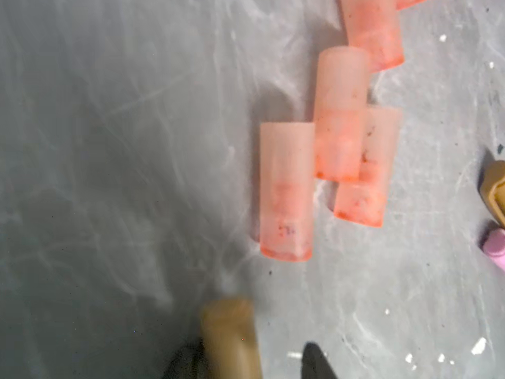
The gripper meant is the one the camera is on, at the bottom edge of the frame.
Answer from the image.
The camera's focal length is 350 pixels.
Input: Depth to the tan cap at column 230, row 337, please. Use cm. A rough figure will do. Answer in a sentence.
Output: The scene depth at the tan cap at column 230, row 337 is 9 cm.
